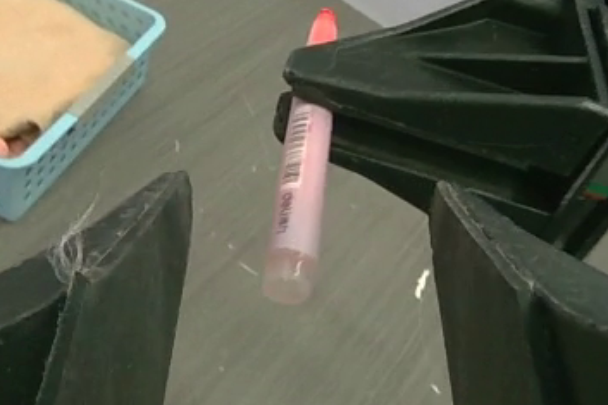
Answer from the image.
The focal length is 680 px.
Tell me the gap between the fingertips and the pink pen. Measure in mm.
5 millimetres

